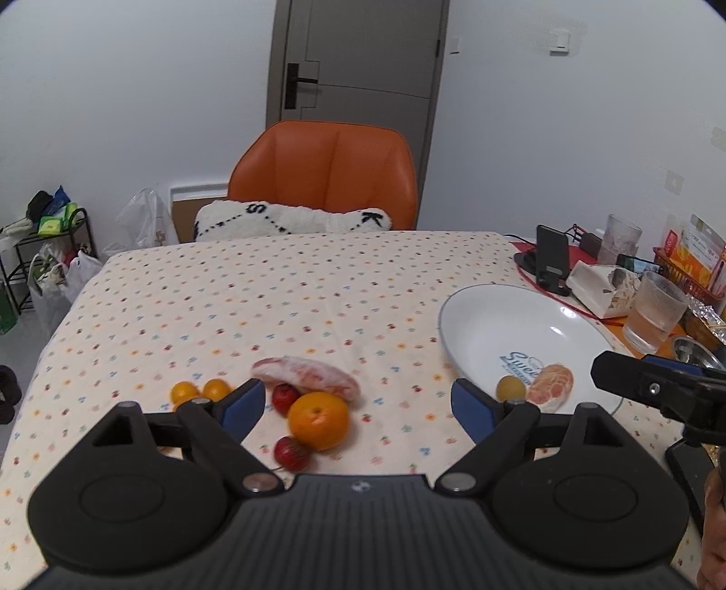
Prompt: Find the depth of the plate at (481, 318).
1) 17 cm
2) 158 cm
3) 35 cm
4) 75 cm
Response: 3

Prompt: Relative to pixel (76, 359), how far back does pixel (392, 145) sit?
1) 182 cm
2) 96 cm
3) 27 cm
4) 50 cm
Response: 4

Prompt: What distance is pixel (625, 241) from the camera at?
1) 73 cm
2) 30 cm
3) 47 cm
4) 19 cm
Response: 3

Prompt: Does the camera see pixel (524, 82) from a shorter distance than pixel (188, 215)?
1) Yes
2) No
Response: 1

Prompt: does pixel (373, 273) exceed 20 cm in distance from the camera
1) No
2) Yes
Response: 2

